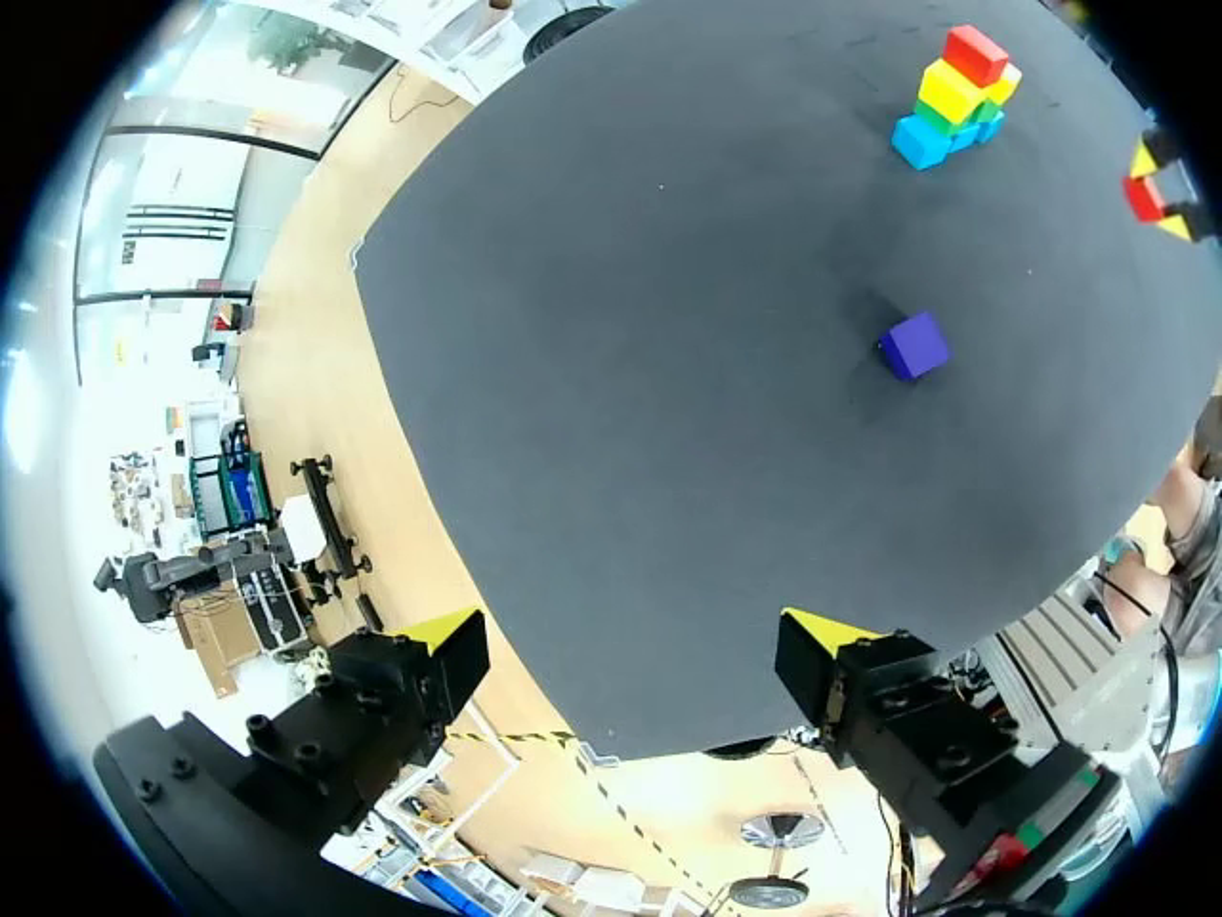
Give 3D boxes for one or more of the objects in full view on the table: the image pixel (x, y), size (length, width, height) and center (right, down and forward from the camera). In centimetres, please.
purple cube: [915, 346], [3.9, 3.0, 3.0], [17.3, -6.5, 18.0] cm

